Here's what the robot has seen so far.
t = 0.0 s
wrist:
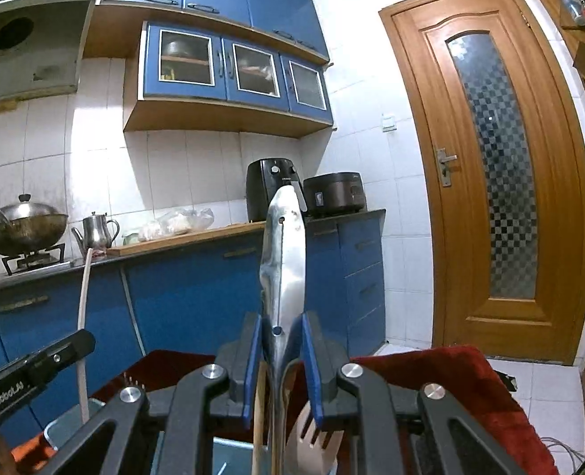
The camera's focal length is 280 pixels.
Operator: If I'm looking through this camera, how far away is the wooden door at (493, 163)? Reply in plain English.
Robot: 37.8 inches.
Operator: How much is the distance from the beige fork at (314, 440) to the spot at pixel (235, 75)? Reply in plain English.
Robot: Looks like 49.9 inches.
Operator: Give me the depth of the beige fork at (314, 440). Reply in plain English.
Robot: 4.0 inches, roughly.
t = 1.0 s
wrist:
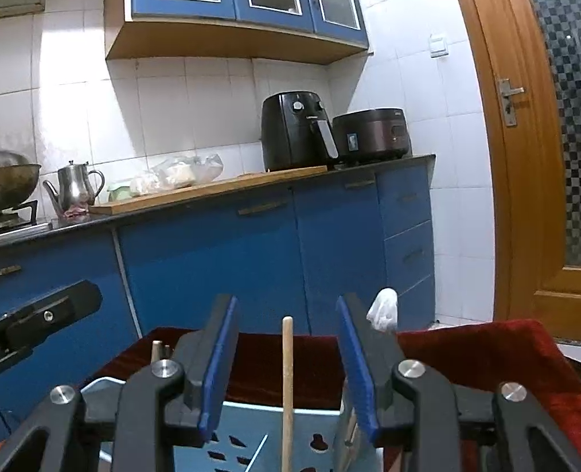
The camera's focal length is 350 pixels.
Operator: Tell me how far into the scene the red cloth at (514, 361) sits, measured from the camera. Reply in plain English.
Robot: The camera is 11.7 inches from the red cloth at (514, 361).
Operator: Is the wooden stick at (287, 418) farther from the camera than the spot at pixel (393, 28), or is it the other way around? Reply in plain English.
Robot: Probably the spot at pixel (393, 28).
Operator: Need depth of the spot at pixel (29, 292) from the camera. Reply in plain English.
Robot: Roughly 21.0 inches.
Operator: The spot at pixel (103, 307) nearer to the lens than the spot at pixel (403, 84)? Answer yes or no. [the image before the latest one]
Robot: yes
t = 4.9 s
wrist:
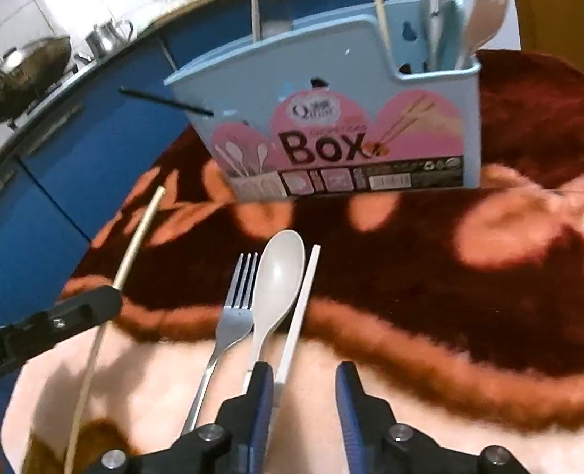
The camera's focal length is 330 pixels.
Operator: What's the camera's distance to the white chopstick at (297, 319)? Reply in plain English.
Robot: I'd say 5.9 inches.
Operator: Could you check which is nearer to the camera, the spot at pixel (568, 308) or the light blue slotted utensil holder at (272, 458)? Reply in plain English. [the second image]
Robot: The light blue slotted utensil holder at (272, 458) is closer.
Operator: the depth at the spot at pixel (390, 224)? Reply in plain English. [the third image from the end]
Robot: 54.9 inches or so.
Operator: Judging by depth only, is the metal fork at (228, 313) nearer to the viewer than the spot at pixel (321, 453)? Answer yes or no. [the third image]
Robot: no
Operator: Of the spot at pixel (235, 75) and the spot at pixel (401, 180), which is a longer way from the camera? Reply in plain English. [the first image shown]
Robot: The spot at pixel (401, 180) is further.
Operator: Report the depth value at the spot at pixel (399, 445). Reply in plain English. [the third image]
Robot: It's roughly 2.6 inches from the lens.
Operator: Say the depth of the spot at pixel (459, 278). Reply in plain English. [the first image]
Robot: Around 45.2 inches.
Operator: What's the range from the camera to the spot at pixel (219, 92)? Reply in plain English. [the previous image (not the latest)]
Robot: 51.7 inches or so.
